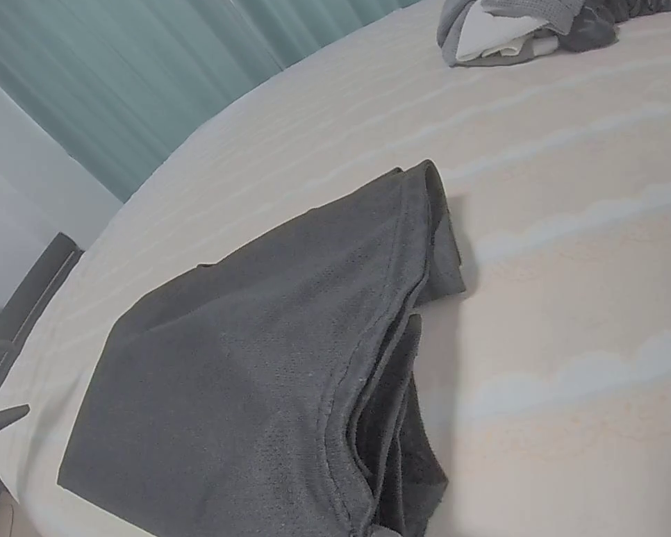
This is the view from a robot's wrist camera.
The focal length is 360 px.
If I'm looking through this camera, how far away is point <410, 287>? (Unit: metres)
0.143 metres
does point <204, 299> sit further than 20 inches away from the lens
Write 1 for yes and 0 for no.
0
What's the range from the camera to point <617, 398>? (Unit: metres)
0.087 metres
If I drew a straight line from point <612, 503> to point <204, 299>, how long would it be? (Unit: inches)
9.6 inches
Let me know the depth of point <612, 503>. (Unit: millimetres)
67 millimetres
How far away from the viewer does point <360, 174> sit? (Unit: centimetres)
28.9 centimetres
